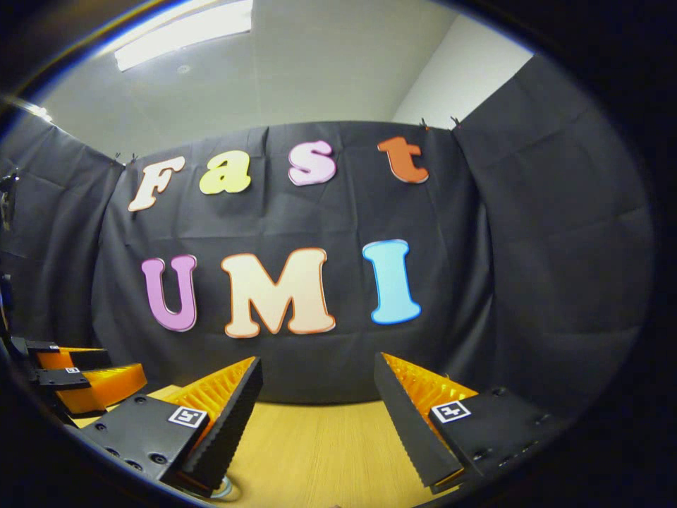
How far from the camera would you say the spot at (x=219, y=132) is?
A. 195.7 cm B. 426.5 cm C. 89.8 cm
A.
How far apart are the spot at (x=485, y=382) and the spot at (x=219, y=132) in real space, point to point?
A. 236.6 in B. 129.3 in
B.
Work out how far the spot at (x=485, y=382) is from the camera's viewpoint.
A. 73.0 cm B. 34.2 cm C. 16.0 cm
A.
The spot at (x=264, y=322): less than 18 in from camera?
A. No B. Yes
A.
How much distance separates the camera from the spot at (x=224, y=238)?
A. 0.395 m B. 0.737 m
B.
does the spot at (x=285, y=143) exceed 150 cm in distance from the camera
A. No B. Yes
A.
